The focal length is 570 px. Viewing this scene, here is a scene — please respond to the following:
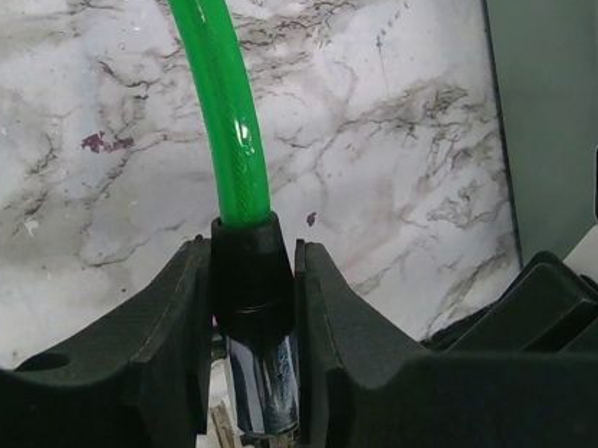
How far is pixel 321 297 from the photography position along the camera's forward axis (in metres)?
0.104

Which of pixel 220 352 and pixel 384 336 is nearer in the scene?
pixel 384 336

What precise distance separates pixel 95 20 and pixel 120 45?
1.5 cm

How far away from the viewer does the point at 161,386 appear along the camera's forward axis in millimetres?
87

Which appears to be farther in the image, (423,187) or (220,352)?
(423,187)

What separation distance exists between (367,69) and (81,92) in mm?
184

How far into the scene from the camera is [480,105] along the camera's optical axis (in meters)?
0.449

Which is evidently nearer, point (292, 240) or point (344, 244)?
point (292, 240)

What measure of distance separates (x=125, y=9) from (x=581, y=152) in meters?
0.330

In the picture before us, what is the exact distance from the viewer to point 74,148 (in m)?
0.254

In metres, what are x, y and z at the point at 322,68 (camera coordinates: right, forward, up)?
(0.014, 0.334, 0.094)

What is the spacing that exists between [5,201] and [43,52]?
6.7 cm

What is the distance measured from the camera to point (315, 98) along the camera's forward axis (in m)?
0.337

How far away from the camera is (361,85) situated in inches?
14.12

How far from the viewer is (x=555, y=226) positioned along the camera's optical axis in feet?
1.593

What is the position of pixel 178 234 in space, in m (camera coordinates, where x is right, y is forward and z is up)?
(-0.065, 0.304, -0.006)

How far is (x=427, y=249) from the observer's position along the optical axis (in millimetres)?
458

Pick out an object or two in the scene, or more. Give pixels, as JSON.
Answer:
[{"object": "green cable lock", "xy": [213, 61]}]
